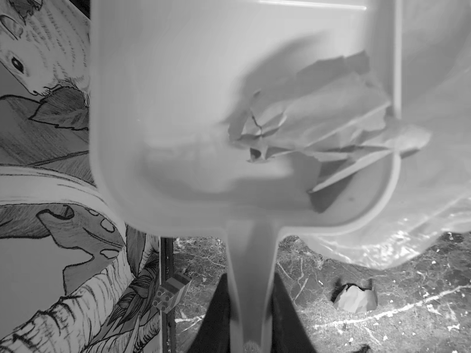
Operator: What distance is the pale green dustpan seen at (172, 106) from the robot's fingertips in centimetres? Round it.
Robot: 9
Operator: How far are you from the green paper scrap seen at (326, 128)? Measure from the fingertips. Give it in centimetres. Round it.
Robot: 7
